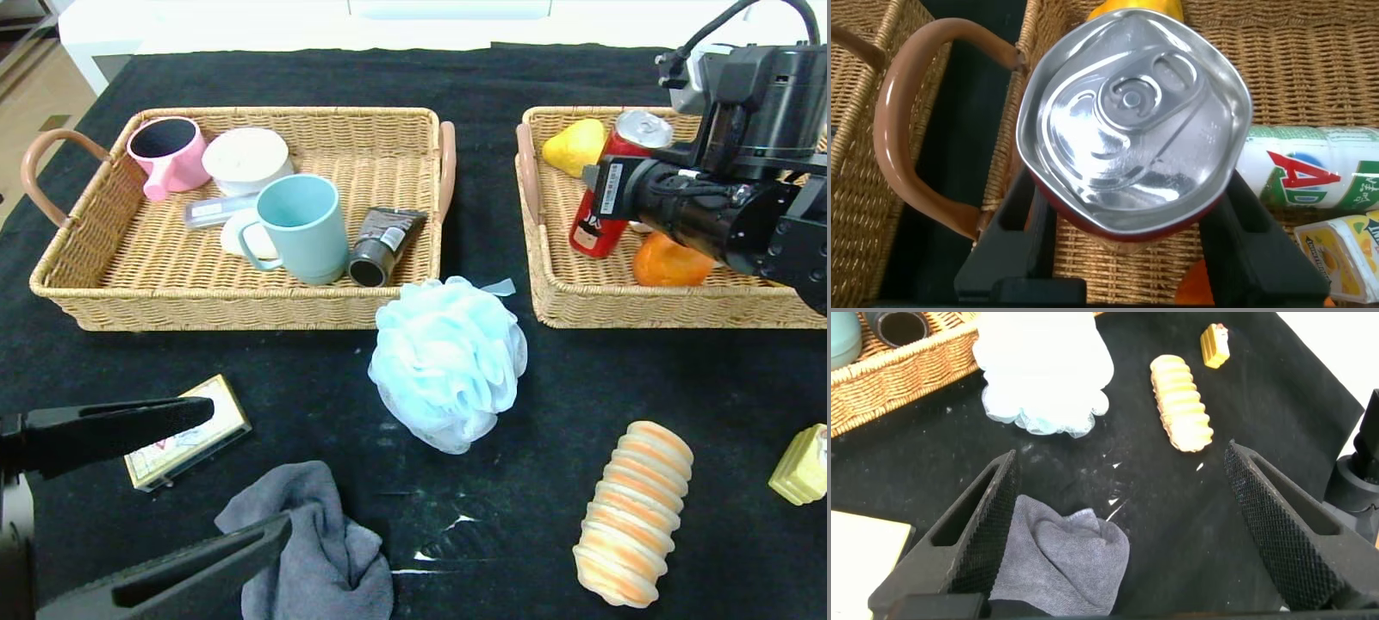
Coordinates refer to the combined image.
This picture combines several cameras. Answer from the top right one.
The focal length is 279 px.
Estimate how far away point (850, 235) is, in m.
0.185
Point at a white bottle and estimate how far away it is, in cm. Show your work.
Pixel: (1311, 166)
Opposite edges: (1307, 207), (1308, 128)
Size in the image = √((1308 − 1307)² + (207 − 128)²) = 79 px
Actual size ≈ 4.8 cm
Distance from the camera = focal length × actual size / size in the image = 279 × 4.8 / 79 = 17.0 cm
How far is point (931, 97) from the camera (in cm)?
25.5
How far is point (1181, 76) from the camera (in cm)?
8.9
